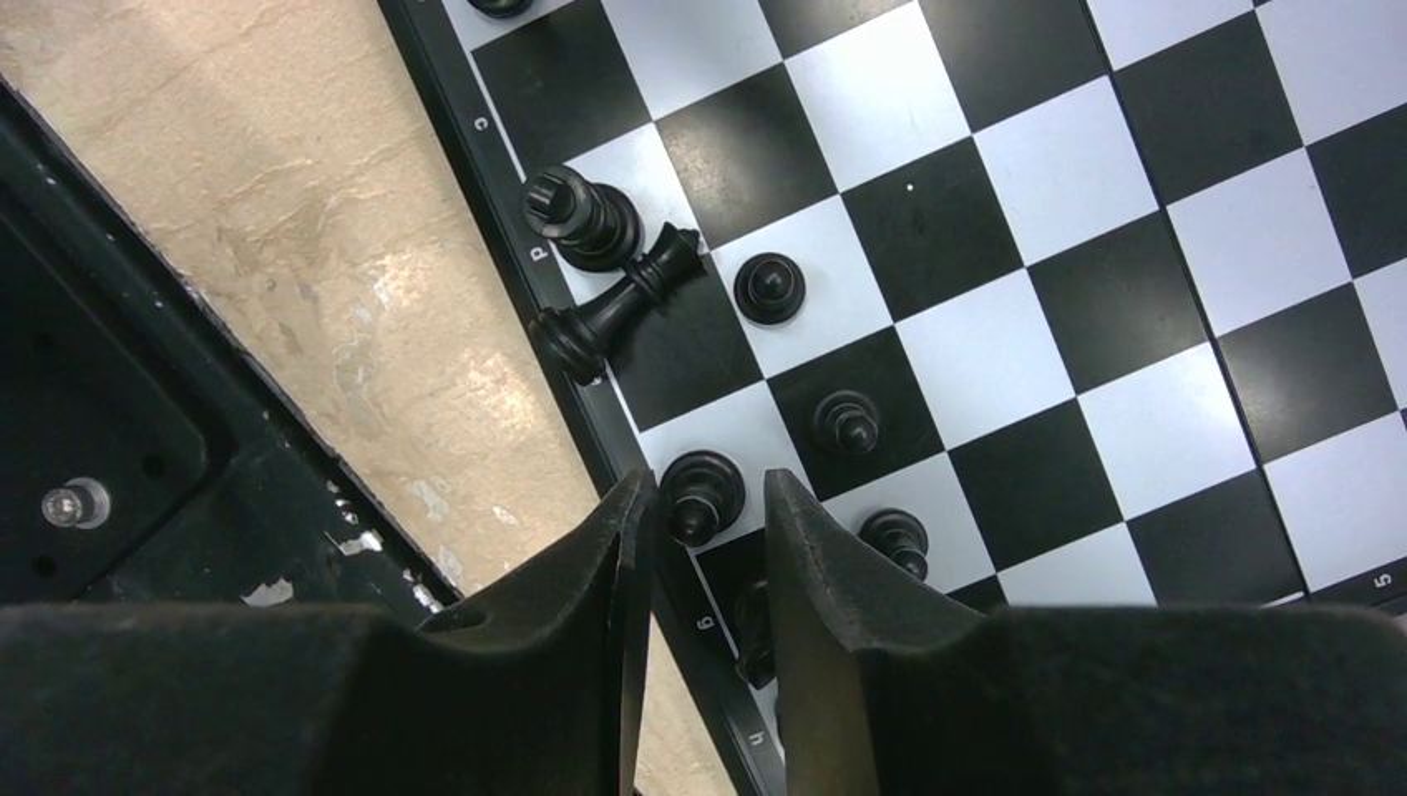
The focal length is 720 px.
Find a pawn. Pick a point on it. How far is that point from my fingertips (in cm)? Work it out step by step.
Where the fingertips would meet: pixel (709, 483), depth ~ 15.0 cm
Pawn: pixel (891, 531), depth ~ 16.1 cm
Ahead = object depth - fingertip depth = 16.1 - 15.0 = 1.1 cm
Right of the fingertips ~ 4.1 cm
Down from the fingertips ~ 1.2 cm
Total distance = sqrt(ahead**2 + right**2 + down**2) = sqrt(1.1**2 + 4.1**2 + 1.2**2) = 4.4 cm
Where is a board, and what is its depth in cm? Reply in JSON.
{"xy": [1072, 189], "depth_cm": 15.8}
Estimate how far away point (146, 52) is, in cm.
18.1
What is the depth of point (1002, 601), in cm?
16.8
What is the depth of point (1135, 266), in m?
0.16
